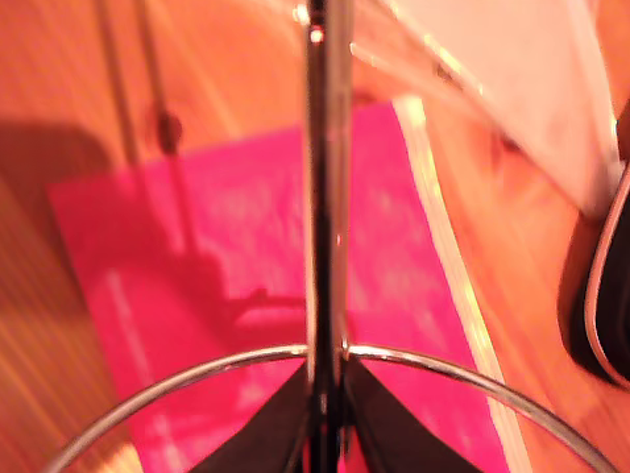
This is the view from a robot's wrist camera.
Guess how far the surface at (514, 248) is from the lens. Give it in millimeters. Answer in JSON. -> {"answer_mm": 306}
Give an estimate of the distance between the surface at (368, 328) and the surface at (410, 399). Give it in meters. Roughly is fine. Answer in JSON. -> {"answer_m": 0.04}
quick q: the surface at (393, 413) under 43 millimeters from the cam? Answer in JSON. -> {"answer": false}
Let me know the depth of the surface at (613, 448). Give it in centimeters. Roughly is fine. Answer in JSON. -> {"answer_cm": 31}
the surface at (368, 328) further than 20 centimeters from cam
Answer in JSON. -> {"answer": true}
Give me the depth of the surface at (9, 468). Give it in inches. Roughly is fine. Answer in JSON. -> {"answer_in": 9}
